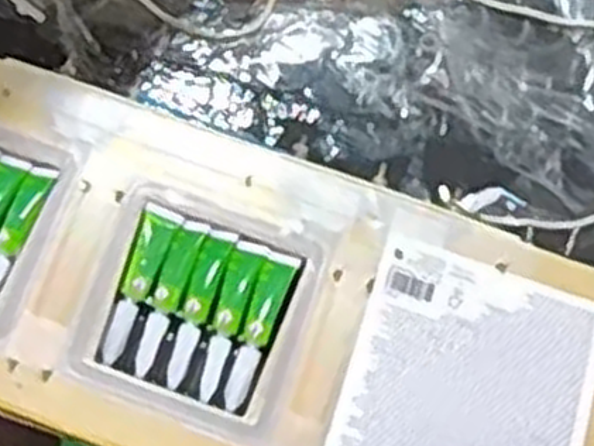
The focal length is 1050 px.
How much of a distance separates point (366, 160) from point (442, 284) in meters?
0.094

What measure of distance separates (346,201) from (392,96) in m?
0.090

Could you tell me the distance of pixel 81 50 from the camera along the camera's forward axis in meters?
0.588

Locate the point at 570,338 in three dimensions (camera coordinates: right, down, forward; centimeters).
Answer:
(13.3, 5.5, 53.8)

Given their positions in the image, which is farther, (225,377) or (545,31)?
(545,31)

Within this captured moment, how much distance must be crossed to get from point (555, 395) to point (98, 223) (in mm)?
237

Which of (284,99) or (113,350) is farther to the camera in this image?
(284,99)

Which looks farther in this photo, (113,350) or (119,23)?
(119,23)

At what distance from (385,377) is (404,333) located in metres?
0.023

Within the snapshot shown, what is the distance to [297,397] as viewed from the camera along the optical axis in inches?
20.38

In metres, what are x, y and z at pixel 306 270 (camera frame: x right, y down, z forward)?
(0.004, 0.024, 0.536)

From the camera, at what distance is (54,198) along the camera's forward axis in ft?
1.724

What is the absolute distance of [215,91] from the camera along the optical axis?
1.932 feet

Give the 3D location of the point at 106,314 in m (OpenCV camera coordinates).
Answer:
(-0.095, 0.045, 0.517)

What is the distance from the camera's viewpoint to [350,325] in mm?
530

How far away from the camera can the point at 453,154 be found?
23.60 inches

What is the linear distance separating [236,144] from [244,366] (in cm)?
11.4

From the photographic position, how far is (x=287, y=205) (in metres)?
0.543

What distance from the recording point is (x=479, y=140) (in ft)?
1.974

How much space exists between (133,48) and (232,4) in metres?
0.064

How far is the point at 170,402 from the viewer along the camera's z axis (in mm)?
514
